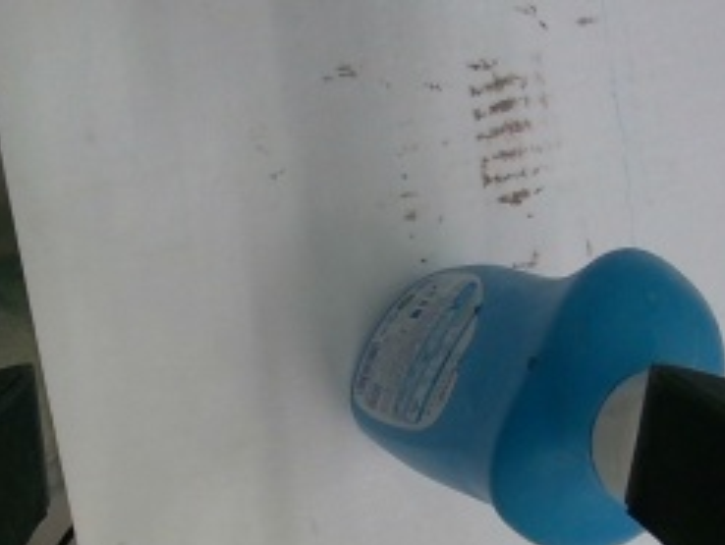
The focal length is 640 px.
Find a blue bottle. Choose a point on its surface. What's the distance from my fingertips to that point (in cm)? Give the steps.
Where the fingertips would meet: pixel (329, 390), depth: about 11.2 cm
Blue bottle: pixel (526, 399), depth: about 16.1 cm
Forward = object depth - fingertip depth = 16.1 - 11.2 = 4.9 cm
Right of the fingertips: about 5.3 cm
Down from the fingertips: about 0.5 cm
Distance = sqrt(forward^2 + right^2 + down^2) = sqrt(4.9^2 + 5.3^2 + 0.5^2) = 7.2 cm
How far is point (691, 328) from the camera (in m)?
0.157
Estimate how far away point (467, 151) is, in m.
0.313
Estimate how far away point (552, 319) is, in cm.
16.6
